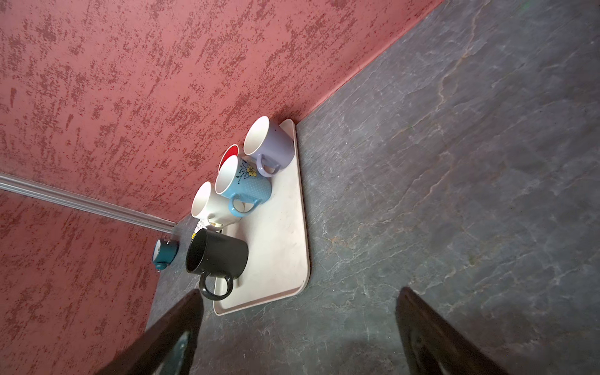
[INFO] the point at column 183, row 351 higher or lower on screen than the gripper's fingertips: lower
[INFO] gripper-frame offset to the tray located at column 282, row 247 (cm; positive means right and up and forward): -2, -19, 24
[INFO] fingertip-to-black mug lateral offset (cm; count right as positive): -15
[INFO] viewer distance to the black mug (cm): 41
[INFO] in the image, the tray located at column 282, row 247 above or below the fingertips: above
